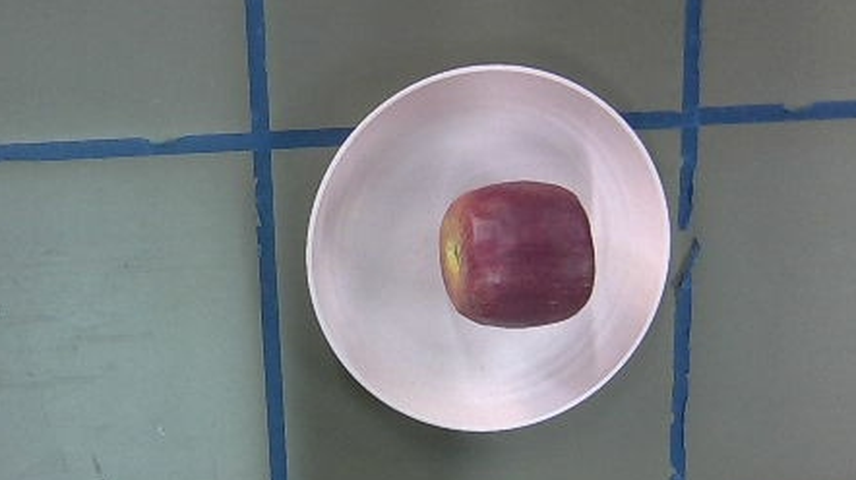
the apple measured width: 8 cm
